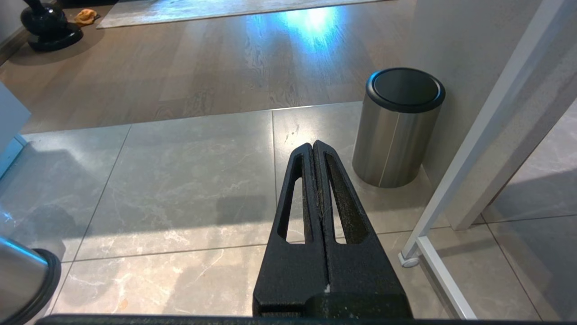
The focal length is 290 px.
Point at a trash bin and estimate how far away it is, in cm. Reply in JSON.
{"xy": [405, 91], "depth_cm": 74.4}
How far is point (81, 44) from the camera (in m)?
1.656
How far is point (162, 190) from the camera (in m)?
0.951
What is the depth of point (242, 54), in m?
1.484
